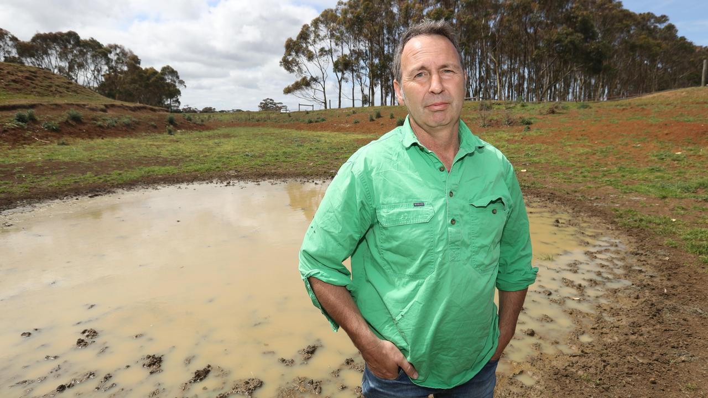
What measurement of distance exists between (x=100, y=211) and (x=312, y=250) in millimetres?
9214

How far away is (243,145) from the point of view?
1977 centimetres

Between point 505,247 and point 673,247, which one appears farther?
point 673,247

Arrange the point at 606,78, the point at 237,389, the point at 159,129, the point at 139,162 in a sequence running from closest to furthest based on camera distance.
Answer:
the point at 237,389 < the point at 139,162 < the point at 159,129 < the point at 606,78

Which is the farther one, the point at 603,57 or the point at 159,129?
the point at 603,57

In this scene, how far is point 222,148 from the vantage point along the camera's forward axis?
18531mm

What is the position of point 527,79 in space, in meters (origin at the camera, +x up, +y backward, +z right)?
(14.09, -44.78, 20.47)

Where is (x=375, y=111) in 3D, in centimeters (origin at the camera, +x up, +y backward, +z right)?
(725, -3166, 182)

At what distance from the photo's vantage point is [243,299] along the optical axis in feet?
15.2

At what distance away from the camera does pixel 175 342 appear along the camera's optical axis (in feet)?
12.5

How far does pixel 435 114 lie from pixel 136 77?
65.1 m

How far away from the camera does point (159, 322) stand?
4.18m

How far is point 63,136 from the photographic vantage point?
19141mm

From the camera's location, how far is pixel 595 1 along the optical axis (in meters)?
40.2

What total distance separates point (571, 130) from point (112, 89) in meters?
63.6

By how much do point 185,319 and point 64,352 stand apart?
1.08 metres

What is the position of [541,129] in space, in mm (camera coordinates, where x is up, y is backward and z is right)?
(3226, -17688, 8701)

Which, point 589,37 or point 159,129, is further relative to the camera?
point 589,37

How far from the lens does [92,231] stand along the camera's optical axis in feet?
23.8

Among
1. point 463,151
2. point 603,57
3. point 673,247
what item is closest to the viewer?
point 463,151

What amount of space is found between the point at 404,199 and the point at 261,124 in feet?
120

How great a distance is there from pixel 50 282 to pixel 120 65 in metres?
68.6

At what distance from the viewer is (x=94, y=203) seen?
9398 mm
